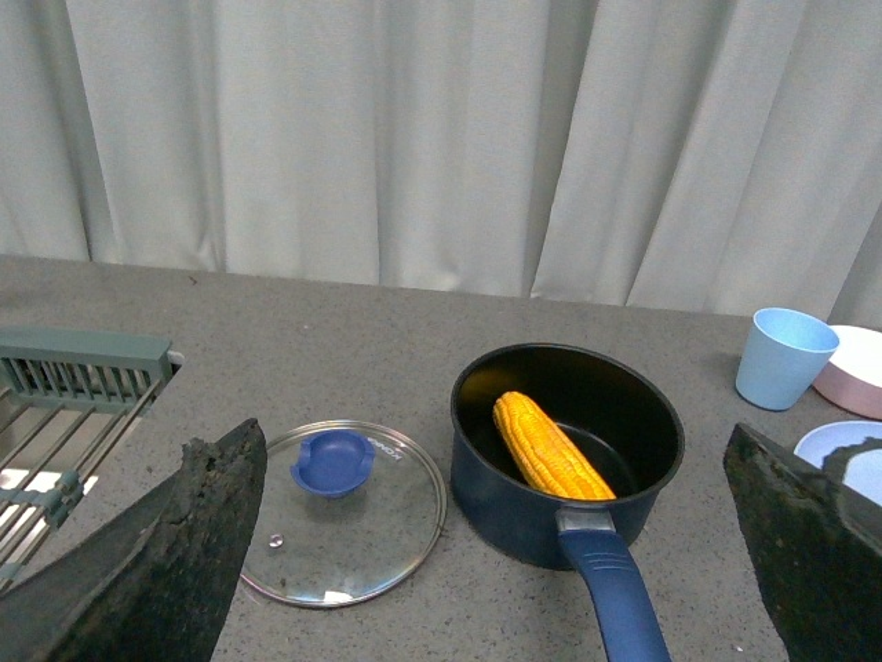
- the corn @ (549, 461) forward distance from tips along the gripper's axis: 21.8 centimeters
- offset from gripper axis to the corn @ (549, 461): right: 6.8 centimeters, then down: 20.4 centimeters
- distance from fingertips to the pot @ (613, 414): 39.9 centimeters
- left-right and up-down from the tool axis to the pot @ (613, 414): right: 13.9 centimeters, then down: 22.5 centimeters
